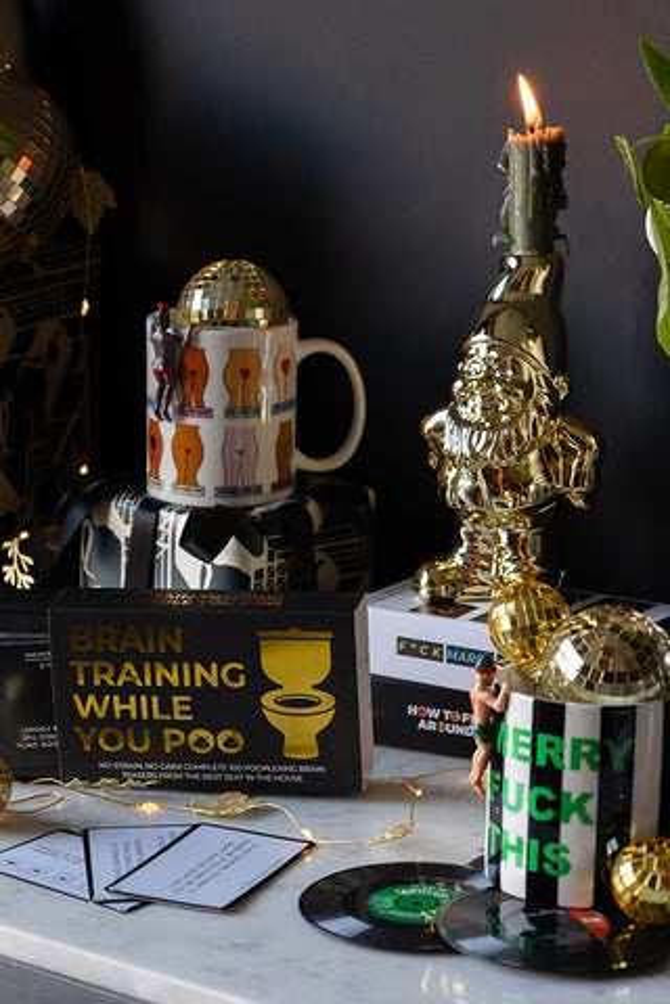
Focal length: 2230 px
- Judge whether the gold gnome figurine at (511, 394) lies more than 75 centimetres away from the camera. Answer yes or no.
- Yes.
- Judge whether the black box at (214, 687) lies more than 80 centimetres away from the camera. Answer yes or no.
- Yes.
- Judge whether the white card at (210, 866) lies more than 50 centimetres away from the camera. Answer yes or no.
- Yes.
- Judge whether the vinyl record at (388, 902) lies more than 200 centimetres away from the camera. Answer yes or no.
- No.
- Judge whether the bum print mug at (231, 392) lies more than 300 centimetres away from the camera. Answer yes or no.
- No.
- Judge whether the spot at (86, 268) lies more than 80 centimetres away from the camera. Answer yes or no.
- Yes.
